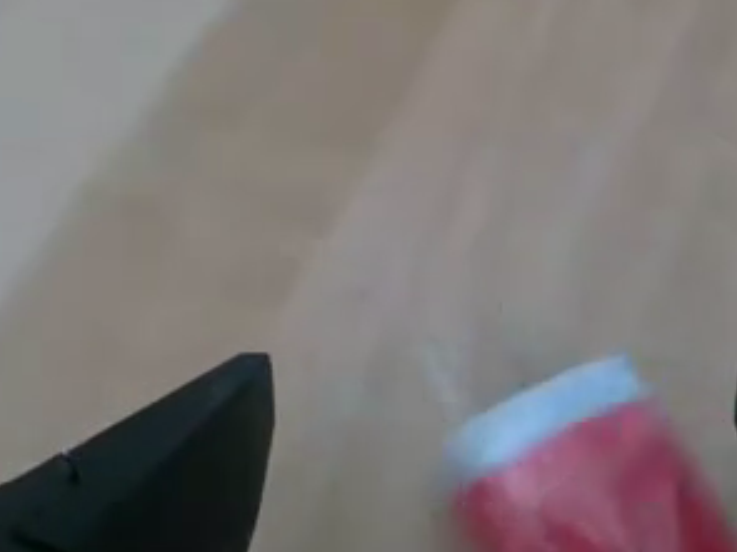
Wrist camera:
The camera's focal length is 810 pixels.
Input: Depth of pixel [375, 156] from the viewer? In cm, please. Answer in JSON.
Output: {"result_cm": 15.4}
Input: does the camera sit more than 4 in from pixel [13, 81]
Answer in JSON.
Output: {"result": true}
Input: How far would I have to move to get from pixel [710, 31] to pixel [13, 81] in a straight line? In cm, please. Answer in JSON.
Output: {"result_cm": 14.5}
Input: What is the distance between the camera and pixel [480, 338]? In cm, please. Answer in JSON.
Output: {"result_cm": 13.5}
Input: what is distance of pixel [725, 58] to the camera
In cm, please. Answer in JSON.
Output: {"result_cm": 15.6}
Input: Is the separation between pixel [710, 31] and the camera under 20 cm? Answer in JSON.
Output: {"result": true}
